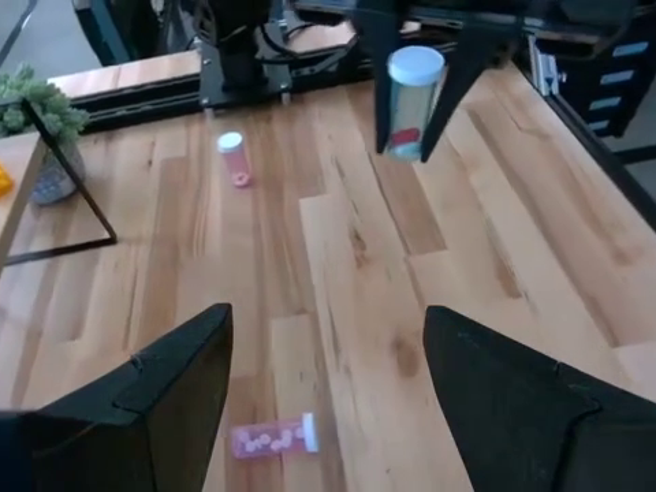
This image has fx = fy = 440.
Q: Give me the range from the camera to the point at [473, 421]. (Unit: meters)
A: About 0.086 meters.
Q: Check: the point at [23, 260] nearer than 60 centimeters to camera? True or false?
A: True.
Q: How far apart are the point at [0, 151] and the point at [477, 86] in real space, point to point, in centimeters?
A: About 53.5 centimeters.
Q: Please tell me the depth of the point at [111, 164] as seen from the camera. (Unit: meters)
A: About 0.556 meters.
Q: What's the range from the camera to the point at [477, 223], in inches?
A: About 17.5 inches.
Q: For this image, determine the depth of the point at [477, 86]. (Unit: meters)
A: About 0.584 meters.
